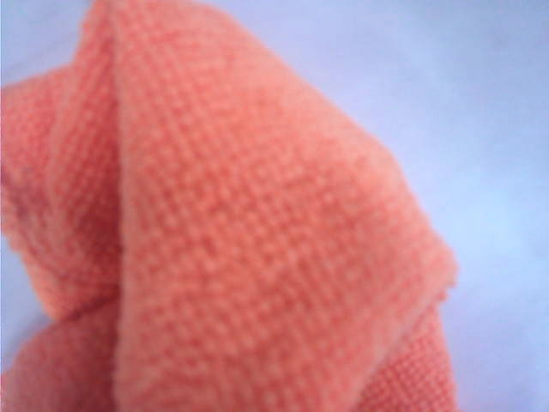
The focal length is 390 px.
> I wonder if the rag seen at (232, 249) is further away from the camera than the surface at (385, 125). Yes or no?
no
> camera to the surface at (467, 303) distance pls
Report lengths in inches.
~4.5 inches
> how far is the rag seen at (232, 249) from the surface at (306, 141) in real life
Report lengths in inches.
~1.0 inches
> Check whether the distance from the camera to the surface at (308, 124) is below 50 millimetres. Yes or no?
no
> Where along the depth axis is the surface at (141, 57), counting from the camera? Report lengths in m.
~0.068 metres
